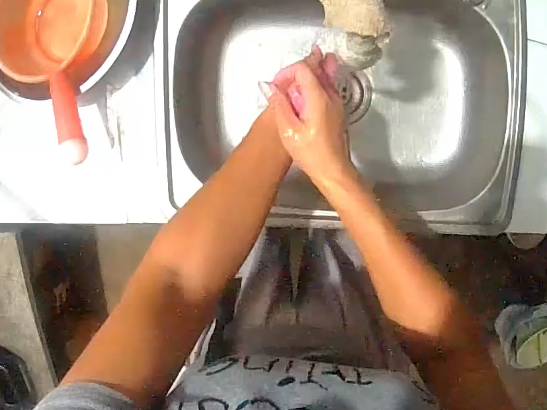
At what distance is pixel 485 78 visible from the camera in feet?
1.992

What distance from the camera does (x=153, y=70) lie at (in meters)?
0.521

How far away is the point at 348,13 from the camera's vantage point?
27.4cm

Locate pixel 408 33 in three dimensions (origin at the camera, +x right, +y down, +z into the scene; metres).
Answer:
(0.228, -0.287, 0.613)

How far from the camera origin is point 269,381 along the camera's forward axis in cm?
24.8

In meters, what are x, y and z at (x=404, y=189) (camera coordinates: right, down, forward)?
(0.227, -0.029, 0.685)

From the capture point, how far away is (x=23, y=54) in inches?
19.67

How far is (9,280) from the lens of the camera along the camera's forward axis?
3.032ft

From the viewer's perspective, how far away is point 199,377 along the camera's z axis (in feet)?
0.803

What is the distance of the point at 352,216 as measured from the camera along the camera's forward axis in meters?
0.395

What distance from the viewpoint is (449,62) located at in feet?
2.010

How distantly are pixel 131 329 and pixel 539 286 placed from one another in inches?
25.36

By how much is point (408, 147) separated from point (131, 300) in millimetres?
536

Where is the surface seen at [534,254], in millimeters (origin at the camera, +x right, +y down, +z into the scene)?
(434, 72, 571)
